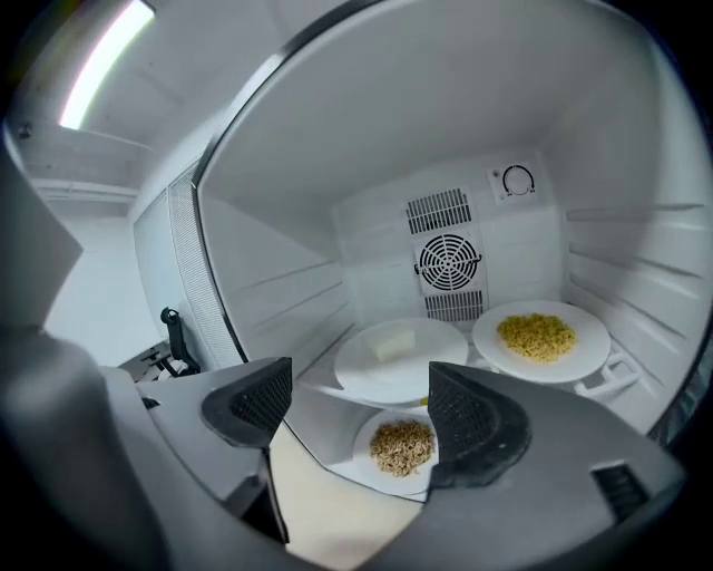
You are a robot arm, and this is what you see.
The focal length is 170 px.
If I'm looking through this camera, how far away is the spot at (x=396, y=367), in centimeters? The depth of the spot at (x=396, y=367) is 16.4 centimeters.
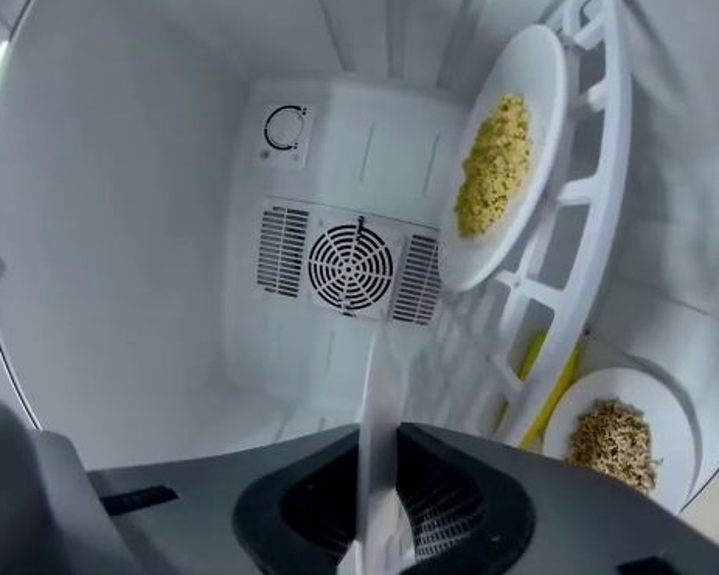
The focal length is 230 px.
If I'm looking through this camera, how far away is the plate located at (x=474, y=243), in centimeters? The depth of the plate located at (x=474, y=243) is 11.5 centimeters.
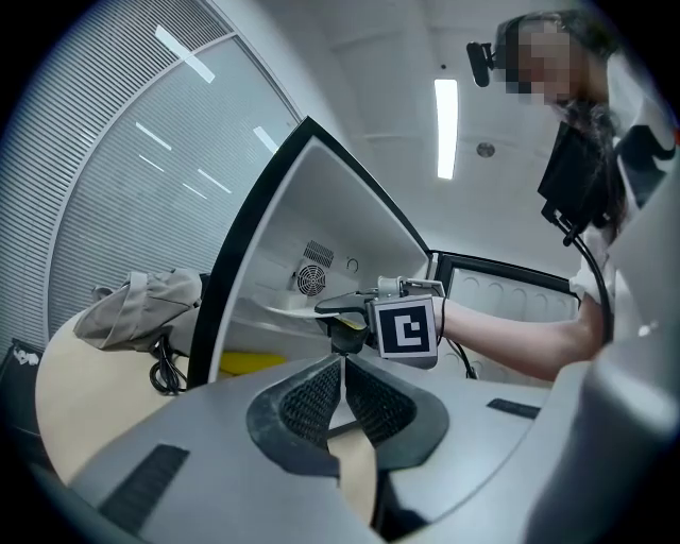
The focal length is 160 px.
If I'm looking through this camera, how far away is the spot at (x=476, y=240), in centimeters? The depth of the spot at (x=476, y=240) is 209.3 centimeters.
